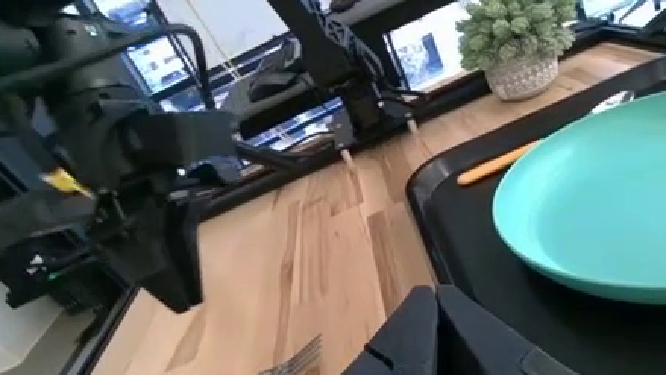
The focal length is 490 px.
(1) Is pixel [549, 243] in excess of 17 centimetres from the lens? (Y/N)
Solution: Y
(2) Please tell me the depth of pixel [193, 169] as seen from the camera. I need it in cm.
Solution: Estimated at 39.4 centimetres.
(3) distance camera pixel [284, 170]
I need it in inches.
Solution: The camera is 31.0 inches from pixel [284, 170].
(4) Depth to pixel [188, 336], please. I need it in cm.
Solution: It's about 50.2 centimetres away.
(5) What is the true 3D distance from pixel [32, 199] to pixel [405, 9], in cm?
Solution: 102.3 centimetres or so.
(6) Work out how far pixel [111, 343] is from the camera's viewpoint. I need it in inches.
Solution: That's 22.3 inches.
